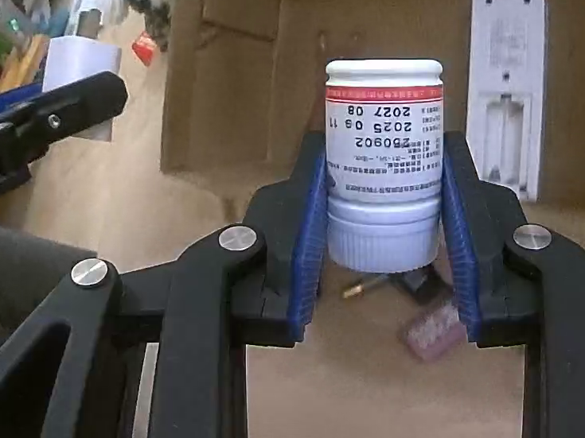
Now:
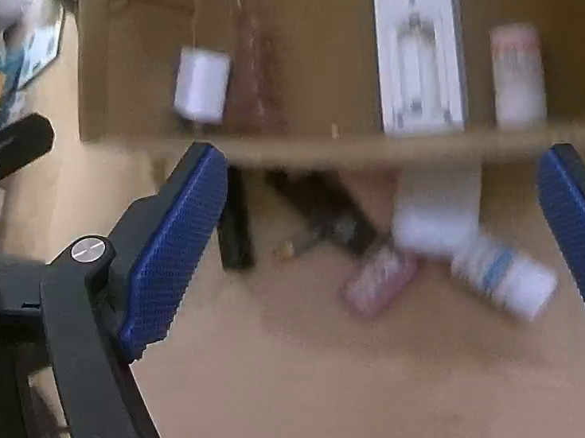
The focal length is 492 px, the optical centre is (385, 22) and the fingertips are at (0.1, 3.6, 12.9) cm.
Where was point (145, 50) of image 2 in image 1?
[229, 81]
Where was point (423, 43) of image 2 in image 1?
[509, 116]
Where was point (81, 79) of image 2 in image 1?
[167, 105]
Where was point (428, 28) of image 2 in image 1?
[518, 103]
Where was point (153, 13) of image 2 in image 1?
[239, 44]
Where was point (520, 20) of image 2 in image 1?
out of view
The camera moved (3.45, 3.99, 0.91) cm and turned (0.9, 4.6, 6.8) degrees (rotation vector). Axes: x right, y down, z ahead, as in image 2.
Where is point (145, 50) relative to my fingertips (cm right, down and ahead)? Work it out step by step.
Same point in image 1: (229, 81)
Lens distortion: noticeable, but triangulation still works here
With the camera's turn undone = (229, 81) rotated by (-0.9, -4.6, -6.8) degrees = (193, 112)
Parallax in y = 112 − 50 = 62 px
Pixels from centre = 112 − 22 = 90 px
Depth = (focal length × move down − pixels from centre × move ahead) ÷ parallax = (492 × 3.99 − 90 × 0.91) ÷ 62 = (1963.08 − 81.9) ÷ 62 = 1881.18 ÷ 62 = 30.3 cm
Right of the camera ≈ -16.2 cm
Down from the camera ≈ 1.9 cm
Offset = (right, down, depth) − fingertips = (-16.2, 1.9, 30.3) − (0.1, 3.6, 12.9) = (-16.3, -1.7, 17.4) cm
Would closing now pinch that exact spot? no
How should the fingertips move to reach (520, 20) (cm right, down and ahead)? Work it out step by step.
Same point in image 1: out of view, so can't triangulate
Depth by eye ≈ 25.6 cm
Right of the camera ≈ 7.2 cm
Down from the camera ≈ -0.1 cm
Offset = (right, down, depth) − fingertips = (7.2, -0.1, 25.6) − (0.1, 3.6, 12.9) = (7.1, -3.7, 12.7) cm
Would closing now pinch that exact spot? no
